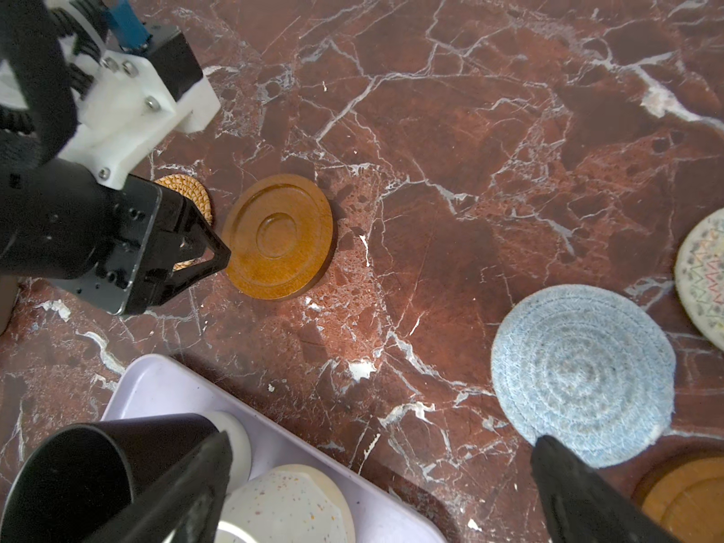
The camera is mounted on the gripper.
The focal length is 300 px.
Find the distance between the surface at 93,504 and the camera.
19.7 centimetres
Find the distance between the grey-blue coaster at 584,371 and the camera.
19.1 centimetres
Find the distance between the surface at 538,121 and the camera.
24.1 centimetres
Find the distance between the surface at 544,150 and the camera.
23.4 centimetres
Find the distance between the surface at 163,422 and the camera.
19.7 centimetres
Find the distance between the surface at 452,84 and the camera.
27.0 centimetres
